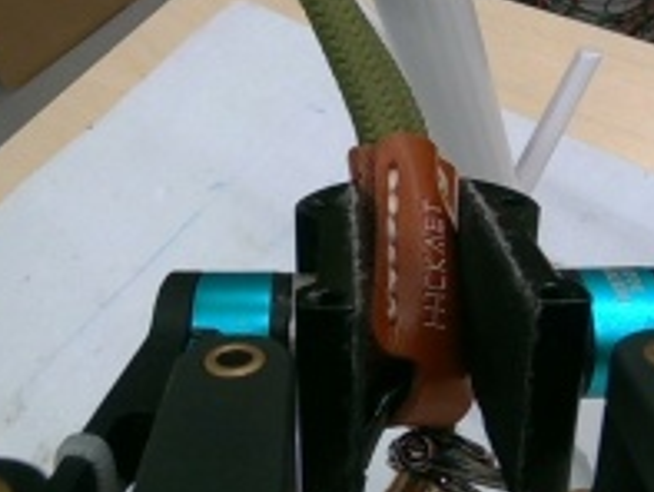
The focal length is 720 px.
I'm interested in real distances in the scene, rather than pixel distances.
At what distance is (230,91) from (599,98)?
0.687ft

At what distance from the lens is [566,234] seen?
0.978 ft

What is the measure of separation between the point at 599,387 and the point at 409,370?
23mm

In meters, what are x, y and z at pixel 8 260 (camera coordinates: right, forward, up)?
(-0.183, 0.417, -0.008)

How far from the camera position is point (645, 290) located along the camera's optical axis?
0.263 ft

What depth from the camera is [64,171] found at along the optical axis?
446mm

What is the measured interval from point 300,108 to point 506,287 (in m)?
0.333

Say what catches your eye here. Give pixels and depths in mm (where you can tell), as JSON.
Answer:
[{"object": "olive green cord", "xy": [323, 4]}, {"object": "keychain", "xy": [413, 277], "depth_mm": 93}]

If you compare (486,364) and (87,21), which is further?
(87,21)

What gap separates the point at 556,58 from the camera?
377 millimetres

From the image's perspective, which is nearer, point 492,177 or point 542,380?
point 542,380

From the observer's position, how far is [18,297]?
0.396m

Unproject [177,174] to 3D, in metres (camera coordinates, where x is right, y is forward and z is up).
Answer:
(-0.084, 0.407, 0.040)

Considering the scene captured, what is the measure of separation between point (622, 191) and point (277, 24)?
0.248 m

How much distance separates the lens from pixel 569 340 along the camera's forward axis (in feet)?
0.240

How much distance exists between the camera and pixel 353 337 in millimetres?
77

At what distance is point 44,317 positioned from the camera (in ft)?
1.248

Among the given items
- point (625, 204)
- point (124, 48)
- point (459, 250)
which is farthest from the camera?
point (124, 48)
